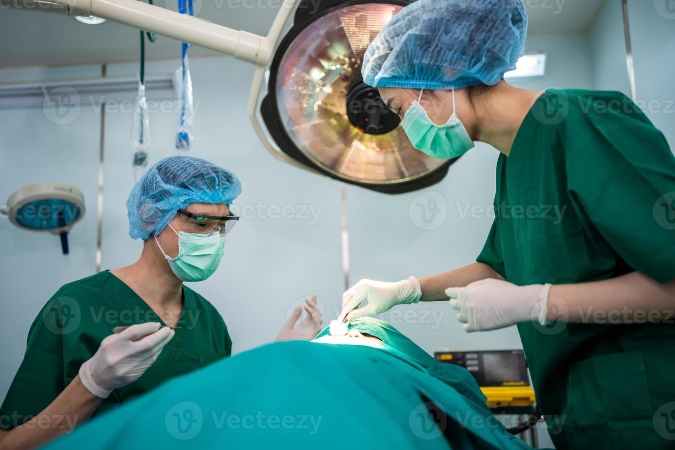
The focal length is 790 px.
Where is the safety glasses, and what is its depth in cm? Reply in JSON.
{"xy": [206, 223], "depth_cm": 178.2}
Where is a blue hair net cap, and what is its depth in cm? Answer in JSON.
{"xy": [177, 192], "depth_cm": 172.9}
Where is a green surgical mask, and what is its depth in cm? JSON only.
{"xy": [436, 133], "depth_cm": 144.9}
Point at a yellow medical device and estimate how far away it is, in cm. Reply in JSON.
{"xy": [496, 375], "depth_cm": 218.3}
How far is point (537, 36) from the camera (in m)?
2.634
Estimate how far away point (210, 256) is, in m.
1.765
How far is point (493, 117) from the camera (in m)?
1.426
